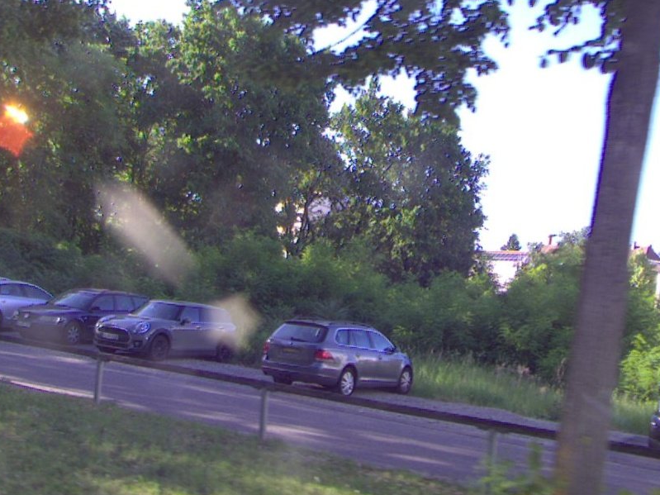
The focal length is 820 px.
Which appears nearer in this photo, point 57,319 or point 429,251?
point 57,319

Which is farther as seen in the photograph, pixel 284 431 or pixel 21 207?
pixel 21 207

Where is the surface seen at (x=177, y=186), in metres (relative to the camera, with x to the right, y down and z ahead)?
(-9.97, -3.79, 53.99)

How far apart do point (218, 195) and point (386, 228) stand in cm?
2198

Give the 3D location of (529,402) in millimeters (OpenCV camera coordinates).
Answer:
(4396, 3285, 17666)

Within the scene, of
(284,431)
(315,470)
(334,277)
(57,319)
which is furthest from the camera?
(334,277)

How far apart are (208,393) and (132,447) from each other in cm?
749

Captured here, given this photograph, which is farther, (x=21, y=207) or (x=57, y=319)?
(x=21, y=207)

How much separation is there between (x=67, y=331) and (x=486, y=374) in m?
11.1

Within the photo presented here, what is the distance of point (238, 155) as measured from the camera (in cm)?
5176

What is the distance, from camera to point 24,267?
34.2 metres

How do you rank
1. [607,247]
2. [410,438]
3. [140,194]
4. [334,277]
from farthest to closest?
[140,194], [334,277], [410,438], [607,247]

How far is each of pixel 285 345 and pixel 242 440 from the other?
7.81 meters

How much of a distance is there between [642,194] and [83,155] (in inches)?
1845

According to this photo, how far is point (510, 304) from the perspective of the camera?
93.0 ft

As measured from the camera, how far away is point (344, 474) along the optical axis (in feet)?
24.6

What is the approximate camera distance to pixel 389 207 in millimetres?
74302

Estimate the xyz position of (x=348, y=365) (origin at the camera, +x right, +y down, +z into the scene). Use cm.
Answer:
(39, 235, 1671)

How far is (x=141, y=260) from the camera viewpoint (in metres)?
31.3

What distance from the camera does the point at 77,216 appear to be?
187 feet

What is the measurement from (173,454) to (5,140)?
4316 cm

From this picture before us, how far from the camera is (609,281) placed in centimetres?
430

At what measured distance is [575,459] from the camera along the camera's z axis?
4.29 meters
